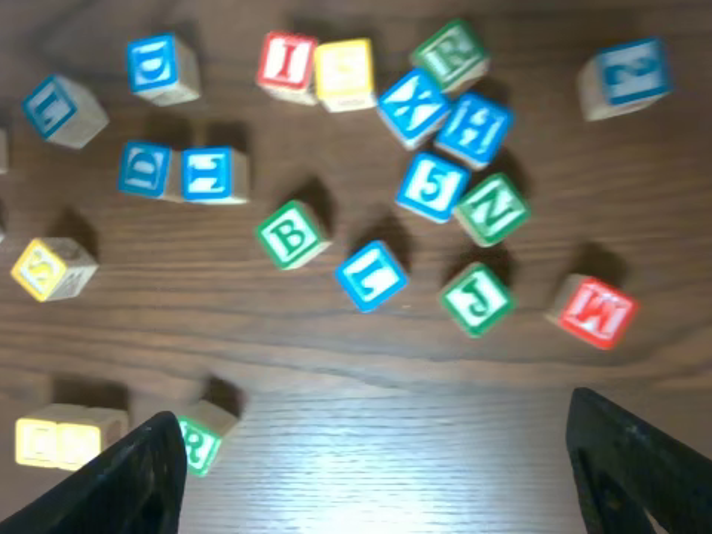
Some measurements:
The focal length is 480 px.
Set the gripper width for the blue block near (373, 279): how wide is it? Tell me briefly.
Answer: 3 centimetres wide.
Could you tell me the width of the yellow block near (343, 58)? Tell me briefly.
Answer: Roughly 3 centimetres.
